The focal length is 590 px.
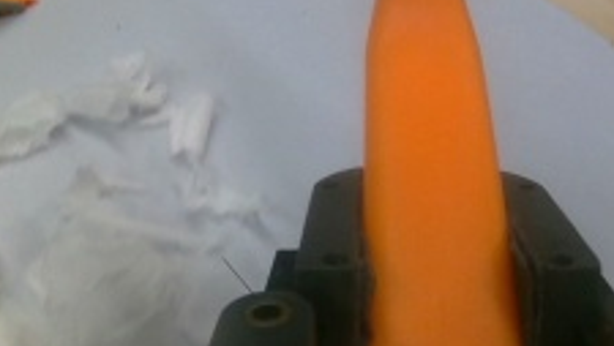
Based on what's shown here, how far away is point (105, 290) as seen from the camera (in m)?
0.181

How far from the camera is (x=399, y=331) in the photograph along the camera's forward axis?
0.078 m

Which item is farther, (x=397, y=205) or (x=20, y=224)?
(x=20, y=224)

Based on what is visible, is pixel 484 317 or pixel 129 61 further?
pixel 129 61

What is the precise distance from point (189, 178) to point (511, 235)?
0.456ft

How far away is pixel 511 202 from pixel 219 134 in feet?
0.462

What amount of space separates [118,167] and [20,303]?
0.173 feet

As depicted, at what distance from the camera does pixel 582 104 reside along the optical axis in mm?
217

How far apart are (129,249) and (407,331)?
130 mm

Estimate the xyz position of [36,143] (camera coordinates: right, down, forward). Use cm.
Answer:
(-9.2, -1.0, 21.6)

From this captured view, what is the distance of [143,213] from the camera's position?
0.644 feet

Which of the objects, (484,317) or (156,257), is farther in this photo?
(156,257)

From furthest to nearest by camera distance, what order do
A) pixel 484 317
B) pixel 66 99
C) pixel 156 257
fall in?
pixel 66 99 → pixel 156 257 → pixel 484 317

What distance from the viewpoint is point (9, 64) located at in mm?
241

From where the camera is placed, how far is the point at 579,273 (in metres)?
0.072

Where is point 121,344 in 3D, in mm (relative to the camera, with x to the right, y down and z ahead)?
(-51, 48, 171)

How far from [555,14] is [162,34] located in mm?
166

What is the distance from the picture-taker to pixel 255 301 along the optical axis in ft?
0.249

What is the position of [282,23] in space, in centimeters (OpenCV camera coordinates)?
(-0.9, -6.2, 25.0)

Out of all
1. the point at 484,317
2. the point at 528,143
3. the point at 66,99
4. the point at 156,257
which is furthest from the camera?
the point at 66,99

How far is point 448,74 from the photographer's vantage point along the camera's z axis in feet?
0.275

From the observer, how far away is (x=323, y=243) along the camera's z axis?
8.4 centimetres
